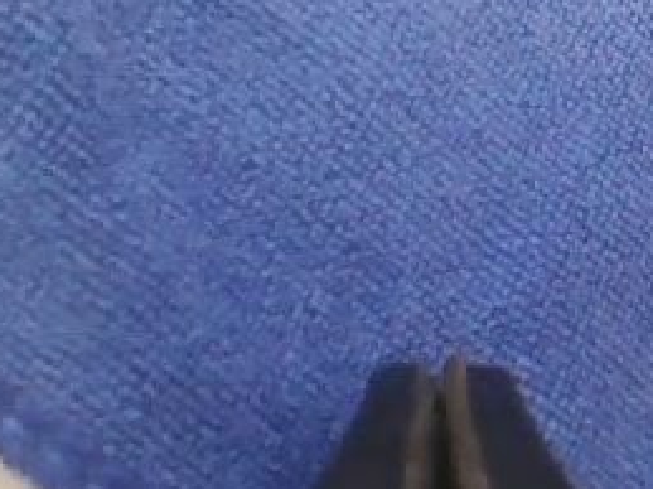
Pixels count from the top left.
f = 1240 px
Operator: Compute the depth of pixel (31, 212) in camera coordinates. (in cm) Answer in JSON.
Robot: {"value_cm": 11.9}
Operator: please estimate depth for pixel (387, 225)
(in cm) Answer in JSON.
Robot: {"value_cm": 12.9}
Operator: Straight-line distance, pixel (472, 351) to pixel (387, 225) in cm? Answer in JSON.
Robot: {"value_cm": 1.6}
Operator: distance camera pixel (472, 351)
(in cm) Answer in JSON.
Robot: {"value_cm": 13.0}
